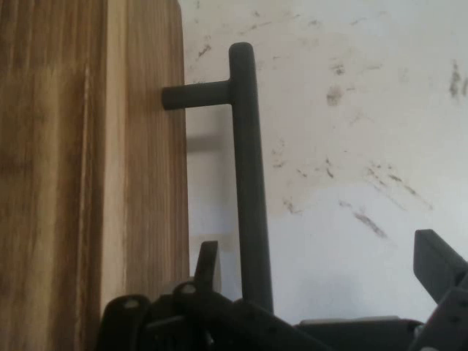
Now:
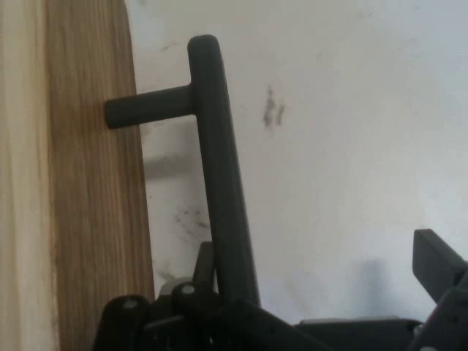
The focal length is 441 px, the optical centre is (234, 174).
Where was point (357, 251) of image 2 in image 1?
out of view
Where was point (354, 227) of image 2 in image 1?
out of view
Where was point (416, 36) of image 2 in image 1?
out of view
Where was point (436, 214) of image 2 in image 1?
out of view
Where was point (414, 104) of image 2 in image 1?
out of view
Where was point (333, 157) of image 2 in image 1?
out of view
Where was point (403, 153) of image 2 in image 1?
out of view
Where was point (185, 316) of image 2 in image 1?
on the gripper
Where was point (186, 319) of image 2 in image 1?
on the gripper
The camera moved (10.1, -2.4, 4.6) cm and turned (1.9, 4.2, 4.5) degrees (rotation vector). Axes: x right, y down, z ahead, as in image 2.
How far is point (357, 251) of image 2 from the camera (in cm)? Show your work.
Same point in image 1: out of view, so can't triangulate
Depth by eye ≈ 23.7 cm
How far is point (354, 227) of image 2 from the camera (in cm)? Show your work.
Same point in image 1: out of view, so can't triangulate
Depth by eye ≈ 24.0 cm
